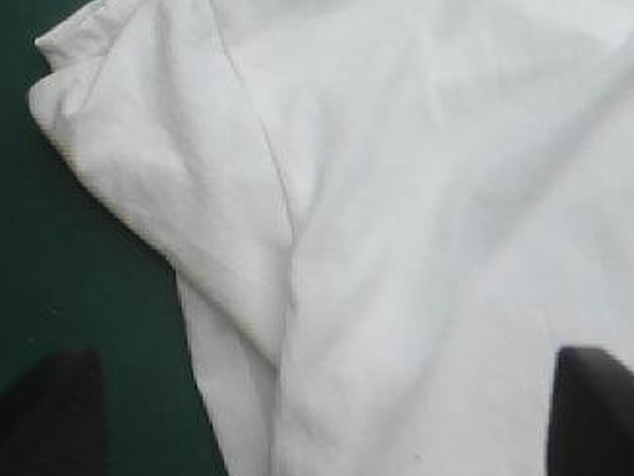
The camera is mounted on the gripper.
Along the viewing direction, how far away is the point at (439, 300)? [cm] Leave out the unit.
Answer:
37.7
How far is the point at (294, 320) from where the picture was taken? [cm] Leave out the unit.
Answer:
35.6
distance from the point at (294, 320) to the point at (466, 418)? [cm] Leave out the unit.
Answer:
8.2
distance camera the point at (536, 140)
[cm] Leave out the unit.
Answer:
38.9
What is the direct line distance between the point at (219, 370) and the point at (171, 132)? [cm] Leave out the unit.
Answer:
9.4
